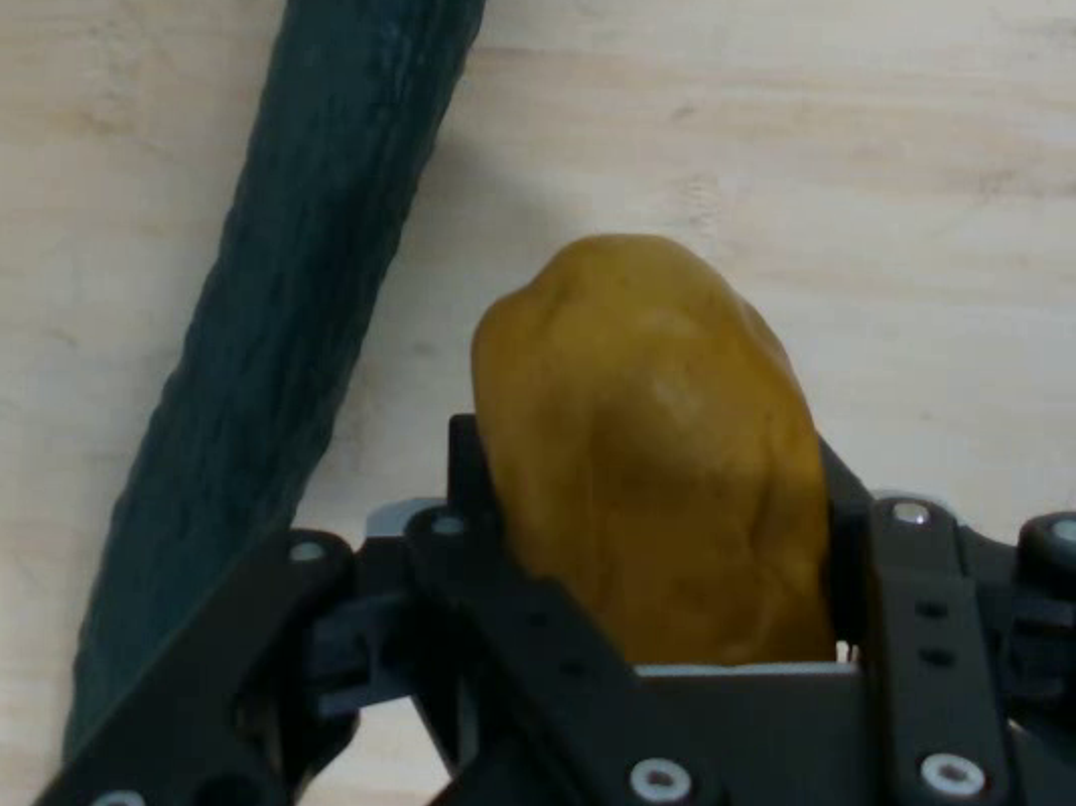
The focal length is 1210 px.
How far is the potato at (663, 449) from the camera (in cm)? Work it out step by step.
Real size: about 4.3 cm
Opposite edges: (486, 458), (818, 442)
Apparent size = sqrt((818 - 486)^2 + (458 - 442)^2) = 332 px
Depth = focal length * real size / apparent size = 1210 * 4.3 / 332 = 15.7 cm
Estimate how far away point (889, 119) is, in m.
0.255
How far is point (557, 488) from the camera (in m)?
0.152
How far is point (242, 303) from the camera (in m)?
0.246
